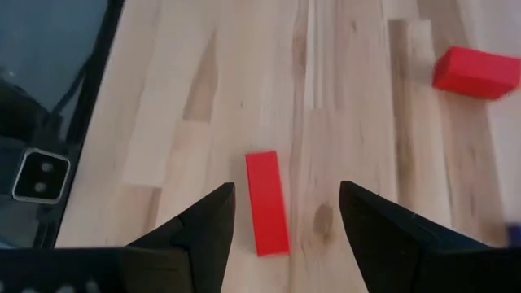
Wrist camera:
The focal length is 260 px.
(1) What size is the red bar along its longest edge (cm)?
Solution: 9.0 centimetres
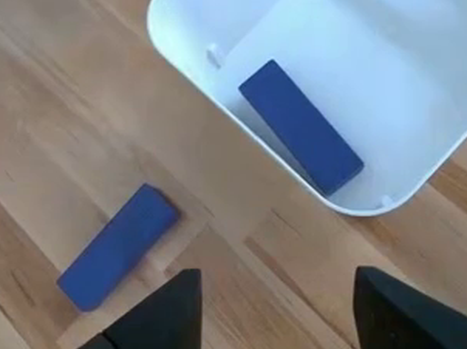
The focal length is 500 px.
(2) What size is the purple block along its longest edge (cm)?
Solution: 7.7 centimetres
